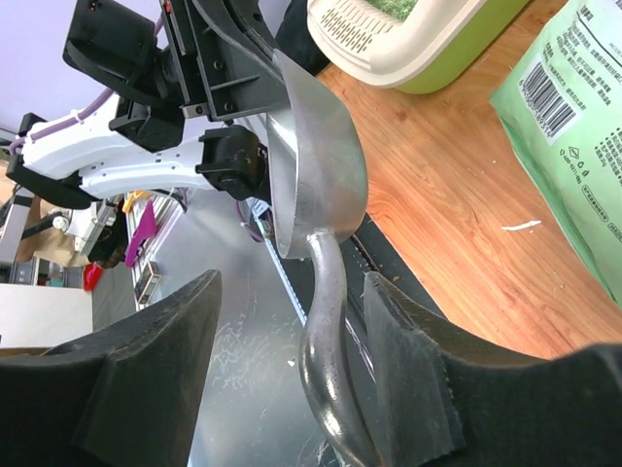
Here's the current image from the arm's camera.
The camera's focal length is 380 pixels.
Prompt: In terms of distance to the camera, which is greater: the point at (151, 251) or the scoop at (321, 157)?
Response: point at (151, 251)

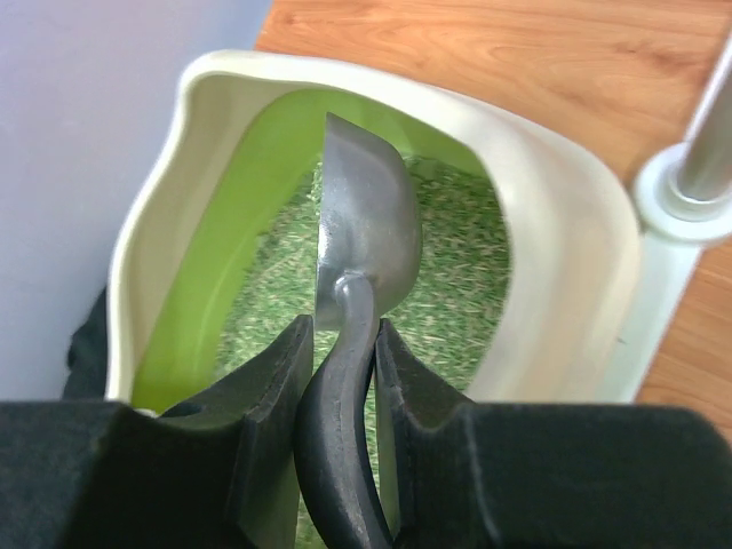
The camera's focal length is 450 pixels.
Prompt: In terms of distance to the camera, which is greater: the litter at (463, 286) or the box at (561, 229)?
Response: litter

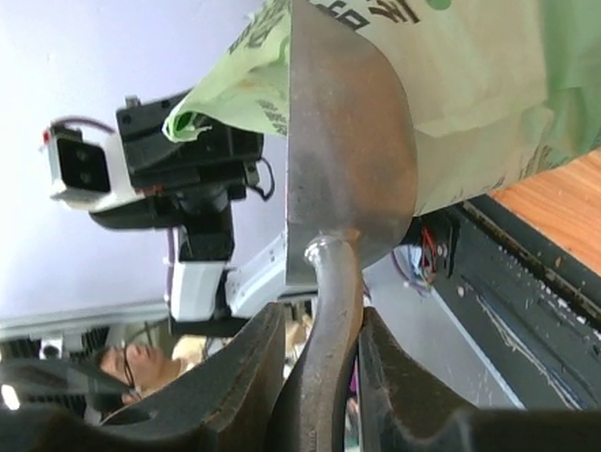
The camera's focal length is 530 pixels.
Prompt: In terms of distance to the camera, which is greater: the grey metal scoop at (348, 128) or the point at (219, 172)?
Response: point at (219, 172)

